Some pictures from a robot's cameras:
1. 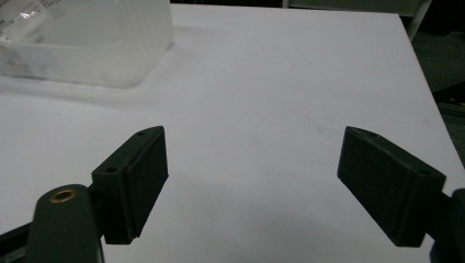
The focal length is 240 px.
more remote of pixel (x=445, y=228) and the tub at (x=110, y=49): the tub at (x=110, y=49)
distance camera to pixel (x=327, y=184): 17.3 cm
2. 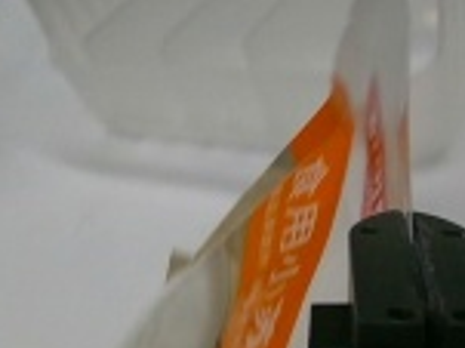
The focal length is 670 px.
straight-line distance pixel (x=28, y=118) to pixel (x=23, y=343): 19.7 cm
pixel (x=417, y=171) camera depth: 29.6 cm
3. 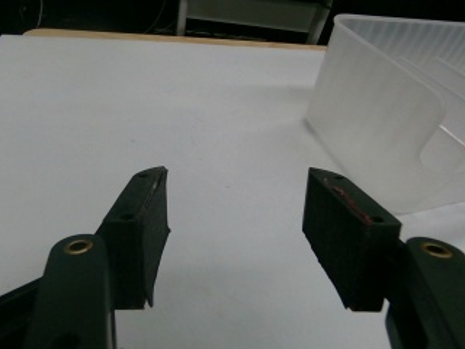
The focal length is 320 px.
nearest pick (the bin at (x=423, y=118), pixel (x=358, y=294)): pixel (x=358, y=294)
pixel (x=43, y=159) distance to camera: 20.9 cm
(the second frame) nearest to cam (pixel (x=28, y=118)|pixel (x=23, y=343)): pixel (x=23, y=343)
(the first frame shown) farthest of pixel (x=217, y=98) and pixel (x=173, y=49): pixel (x=173, y=49)
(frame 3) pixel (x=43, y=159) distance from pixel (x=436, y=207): 29.7 cm
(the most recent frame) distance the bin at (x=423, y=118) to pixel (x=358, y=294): 15.4 cm
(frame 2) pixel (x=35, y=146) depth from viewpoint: 42.8 cm
